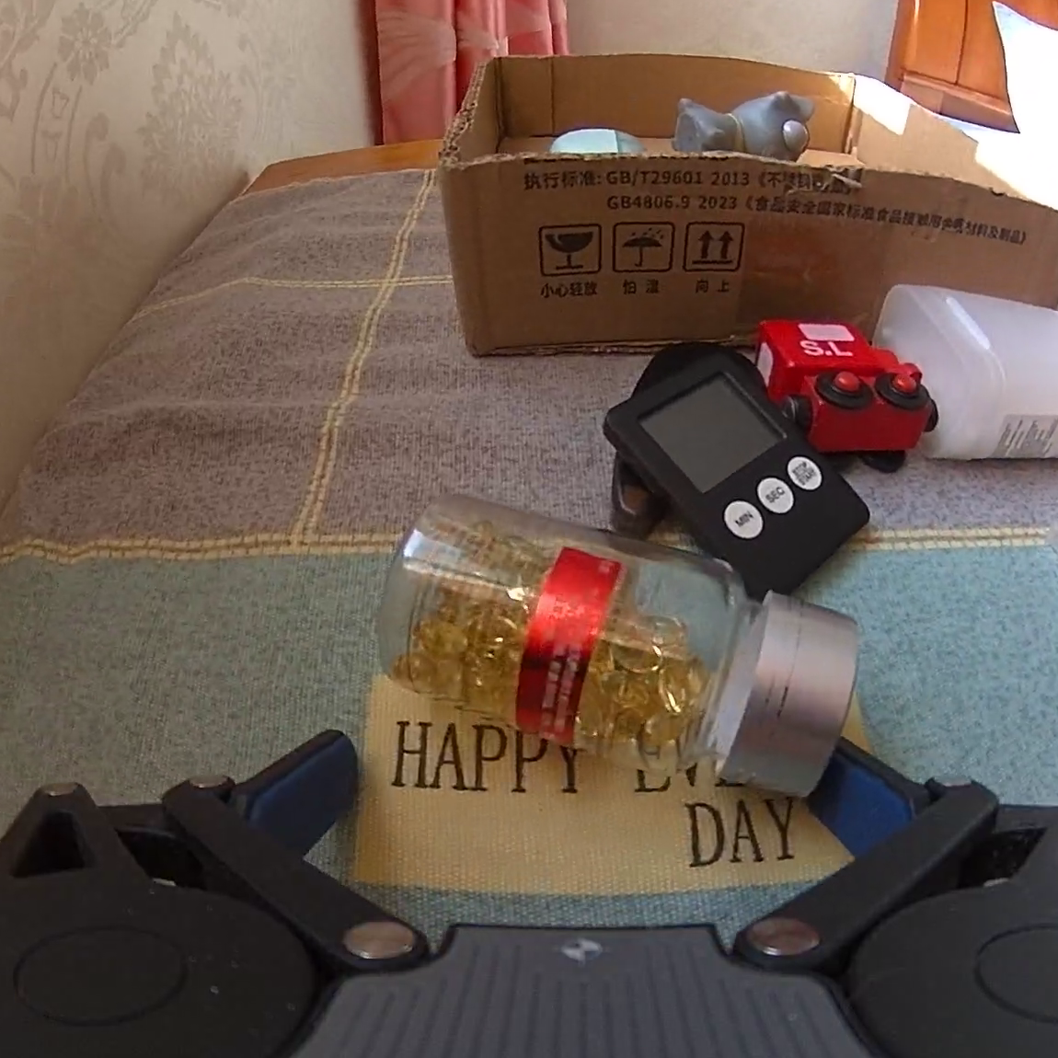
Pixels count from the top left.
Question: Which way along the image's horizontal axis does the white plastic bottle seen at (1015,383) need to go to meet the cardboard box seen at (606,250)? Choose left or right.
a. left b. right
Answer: a

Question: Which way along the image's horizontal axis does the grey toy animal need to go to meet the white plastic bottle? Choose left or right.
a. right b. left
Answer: a

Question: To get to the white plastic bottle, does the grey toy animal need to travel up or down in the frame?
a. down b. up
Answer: a

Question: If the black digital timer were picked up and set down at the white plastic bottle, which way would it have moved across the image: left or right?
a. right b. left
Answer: a

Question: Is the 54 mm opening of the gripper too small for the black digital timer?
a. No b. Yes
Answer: b

